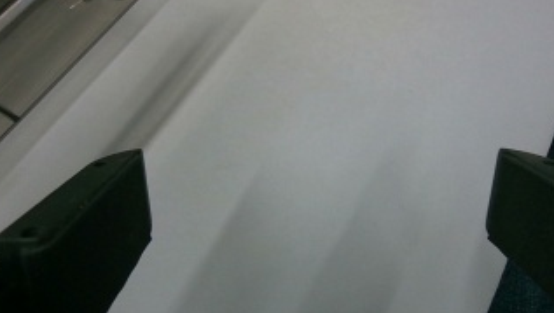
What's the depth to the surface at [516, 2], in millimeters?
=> 161
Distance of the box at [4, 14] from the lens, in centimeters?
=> 9.5
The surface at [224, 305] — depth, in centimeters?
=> 12.3
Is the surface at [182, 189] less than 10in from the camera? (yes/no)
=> Yes.
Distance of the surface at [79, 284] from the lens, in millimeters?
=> 63
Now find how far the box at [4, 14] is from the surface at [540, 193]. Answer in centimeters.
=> 13.0
